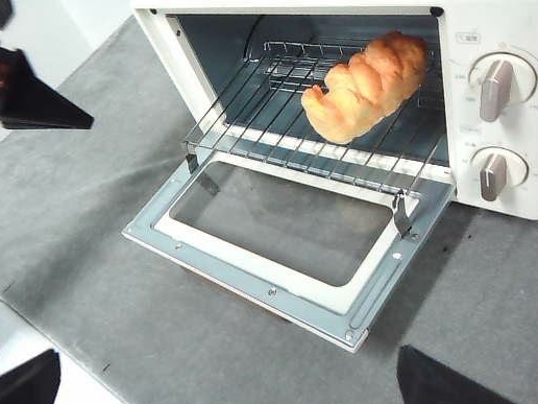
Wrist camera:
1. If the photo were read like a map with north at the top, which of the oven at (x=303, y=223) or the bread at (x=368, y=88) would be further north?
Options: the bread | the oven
the bread
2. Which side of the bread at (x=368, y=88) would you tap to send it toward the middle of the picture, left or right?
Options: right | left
right
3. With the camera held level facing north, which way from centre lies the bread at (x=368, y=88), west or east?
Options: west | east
east
